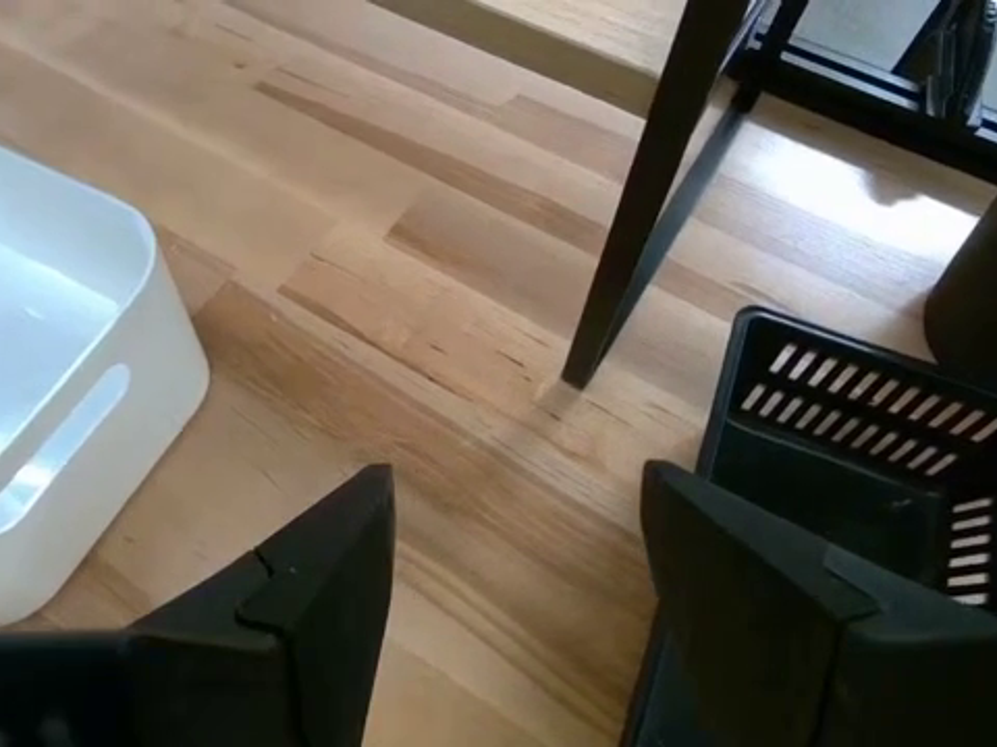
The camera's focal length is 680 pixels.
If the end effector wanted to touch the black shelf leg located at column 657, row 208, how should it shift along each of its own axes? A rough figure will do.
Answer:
37 millimetres right, then 36 millimetres up, then 80 millimetres forward
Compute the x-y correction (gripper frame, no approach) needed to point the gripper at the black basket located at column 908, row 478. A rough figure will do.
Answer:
155 millimetres right, then 69 millimetres down
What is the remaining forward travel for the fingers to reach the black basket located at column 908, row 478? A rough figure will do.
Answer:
129 millimetres
